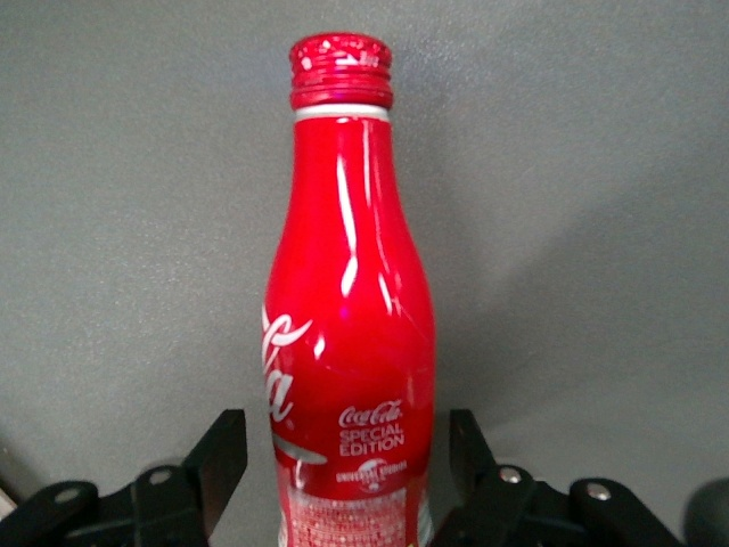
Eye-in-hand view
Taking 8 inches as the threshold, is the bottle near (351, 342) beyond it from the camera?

Nope.

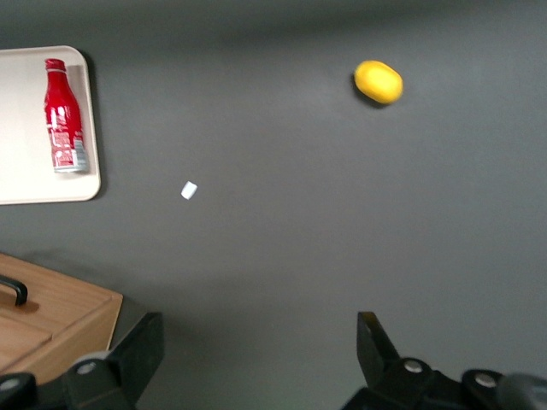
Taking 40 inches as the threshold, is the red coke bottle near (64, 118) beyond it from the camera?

Nope.

